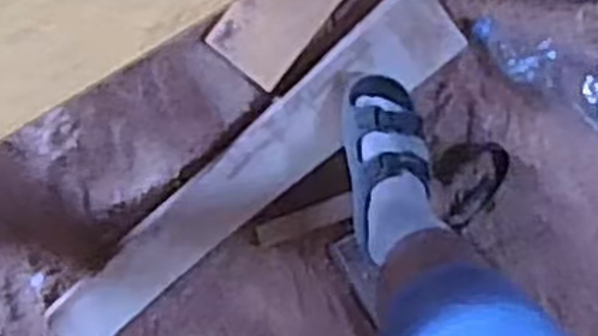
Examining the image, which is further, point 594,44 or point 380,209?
point 594,44

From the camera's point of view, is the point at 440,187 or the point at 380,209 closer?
the point at 380,209

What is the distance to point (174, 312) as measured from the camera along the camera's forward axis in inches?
56.96

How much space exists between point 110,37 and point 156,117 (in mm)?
714

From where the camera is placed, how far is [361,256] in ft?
4.717

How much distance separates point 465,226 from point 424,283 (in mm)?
533

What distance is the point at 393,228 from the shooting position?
134.4 centimetres

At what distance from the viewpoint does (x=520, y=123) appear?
1.508 m

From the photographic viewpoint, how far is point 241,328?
1467mm

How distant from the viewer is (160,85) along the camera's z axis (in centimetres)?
142.4

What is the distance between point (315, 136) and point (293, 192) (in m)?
0.092

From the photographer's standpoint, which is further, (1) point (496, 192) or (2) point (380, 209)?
(1) point (496, 192)

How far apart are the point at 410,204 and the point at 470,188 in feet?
0.680

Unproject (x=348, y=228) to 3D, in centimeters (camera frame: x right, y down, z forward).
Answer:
(7.4, 9.1, 145.6)

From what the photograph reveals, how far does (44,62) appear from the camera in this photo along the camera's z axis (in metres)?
0.712

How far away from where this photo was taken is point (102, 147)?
4.630 ft

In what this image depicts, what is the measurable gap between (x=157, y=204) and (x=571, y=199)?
0.637 m

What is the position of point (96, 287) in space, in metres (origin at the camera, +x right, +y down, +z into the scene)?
(-0.310, 0.183, 1.433)

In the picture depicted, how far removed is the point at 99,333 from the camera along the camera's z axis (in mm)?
1430

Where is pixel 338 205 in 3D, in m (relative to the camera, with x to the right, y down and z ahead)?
(0.059, 0.057, 1.455)

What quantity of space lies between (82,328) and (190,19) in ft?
2.733
